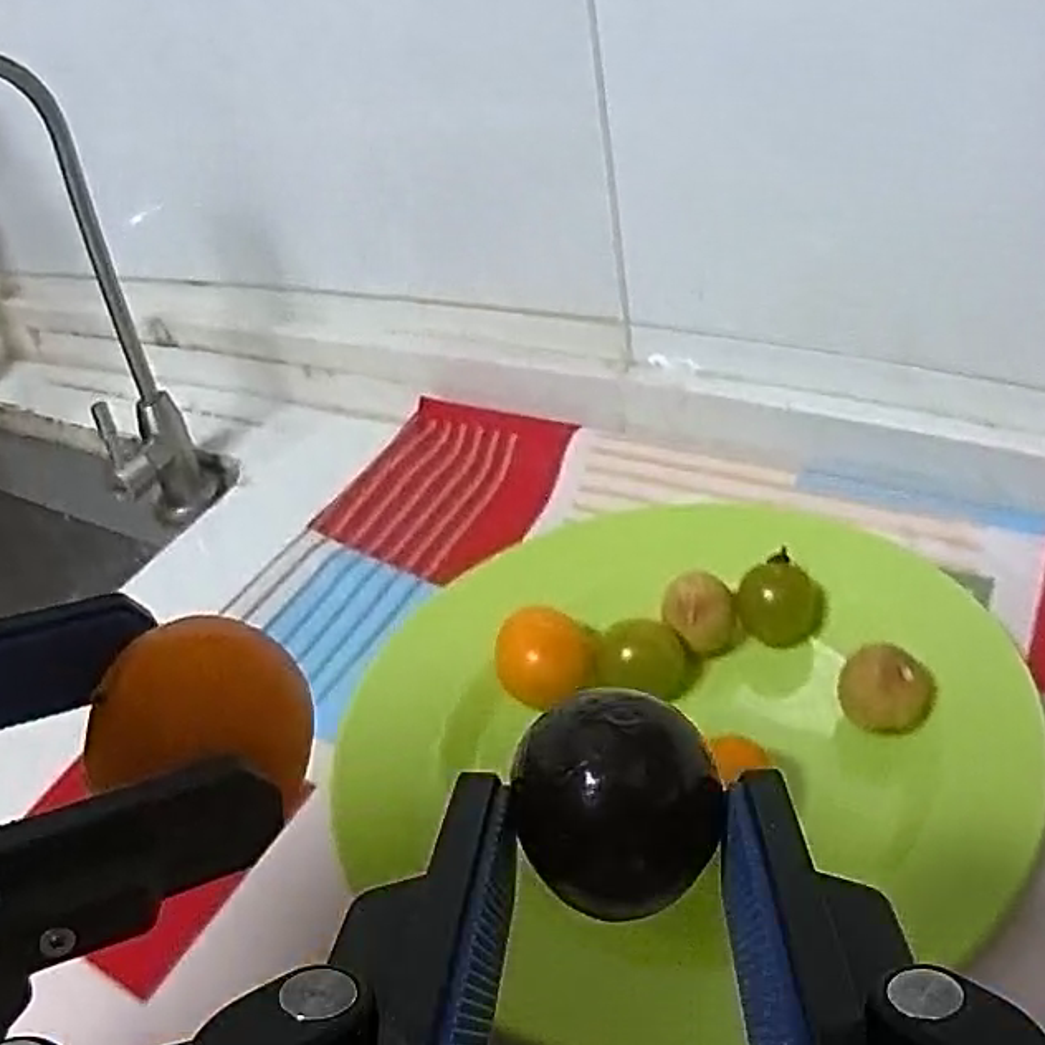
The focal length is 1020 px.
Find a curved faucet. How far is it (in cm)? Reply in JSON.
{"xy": [166, 460], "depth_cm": 46.8}
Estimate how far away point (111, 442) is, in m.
0.440
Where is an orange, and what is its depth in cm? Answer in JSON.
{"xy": [202, 685], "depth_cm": 14.0}
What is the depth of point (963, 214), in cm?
33.1
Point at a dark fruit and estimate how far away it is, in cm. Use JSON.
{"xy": [615, 796], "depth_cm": 10.9}
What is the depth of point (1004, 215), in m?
0.323
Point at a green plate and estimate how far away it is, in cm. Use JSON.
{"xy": [936, 811], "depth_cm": 27.4}
